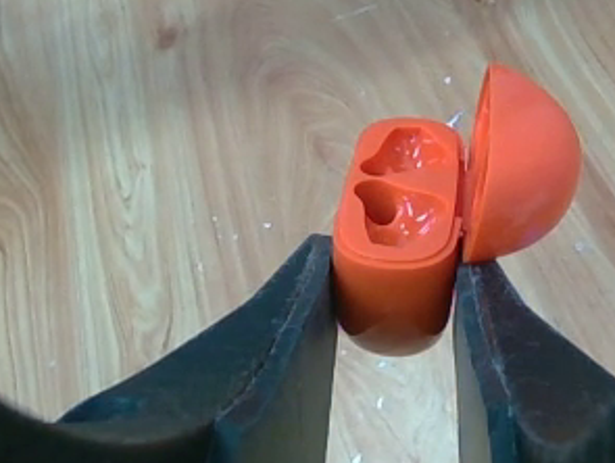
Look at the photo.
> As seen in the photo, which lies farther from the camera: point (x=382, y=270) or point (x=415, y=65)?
point (x=415, y=65)
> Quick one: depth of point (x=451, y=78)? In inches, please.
14.1
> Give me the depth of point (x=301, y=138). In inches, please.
14.6
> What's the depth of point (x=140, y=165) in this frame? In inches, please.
15.6
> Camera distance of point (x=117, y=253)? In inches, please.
14.7
